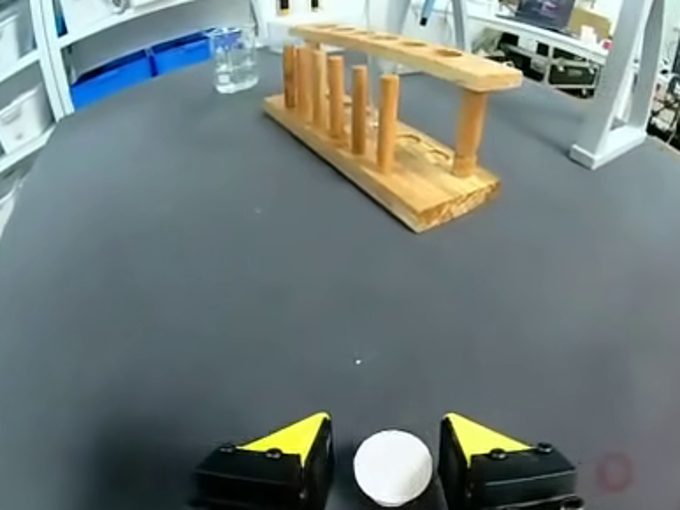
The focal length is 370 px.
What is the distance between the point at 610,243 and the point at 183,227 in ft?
0.871

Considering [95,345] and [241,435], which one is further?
[95,345]

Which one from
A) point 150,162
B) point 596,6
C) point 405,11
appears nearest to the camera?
point 150,162

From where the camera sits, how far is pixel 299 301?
0.168 m

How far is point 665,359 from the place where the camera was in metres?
0.120

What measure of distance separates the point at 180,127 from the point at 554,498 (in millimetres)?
421

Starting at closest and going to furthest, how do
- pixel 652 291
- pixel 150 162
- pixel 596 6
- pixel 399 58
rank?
1. pixel 652 291
2. pixel 399 58
3. pixel 150 162
4. pixel 596 6

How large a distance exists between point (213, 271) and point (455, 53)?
0.184m

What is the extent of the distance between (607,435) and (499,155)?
0.222 metres

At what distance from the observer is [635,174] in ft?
0.814

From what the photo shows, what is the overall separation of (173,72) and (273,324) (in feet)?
2.246

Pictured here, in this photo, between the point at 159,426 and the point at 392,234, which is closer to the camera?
the point at 159,426

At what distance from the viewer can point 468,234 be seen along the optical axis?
0.195 metres

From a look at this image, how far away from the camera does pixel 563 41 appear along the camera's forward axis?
136.5 centimetres

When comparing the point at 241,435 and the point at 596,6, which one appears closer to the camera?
the point at 241,435

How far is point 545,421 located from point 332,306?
0.102 metres

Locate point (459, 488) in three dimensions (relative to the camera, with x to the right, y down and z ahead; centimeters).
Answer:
(2.8, 5.7, 7.4)

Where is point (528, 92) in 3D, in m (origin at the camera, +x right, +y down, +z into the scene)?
(0.235, -0.217, 0.404)

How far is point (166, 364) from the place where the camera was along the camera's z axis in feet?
0.480

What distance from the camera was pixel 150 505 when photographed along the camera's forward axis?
0.100 m

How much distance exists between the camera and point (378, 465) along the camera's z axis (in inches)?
3.45

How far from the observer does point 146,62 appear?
1378 millimetres

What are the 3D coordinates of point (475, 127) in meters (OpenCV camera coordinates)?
(0.073, -0.073, 0.189)
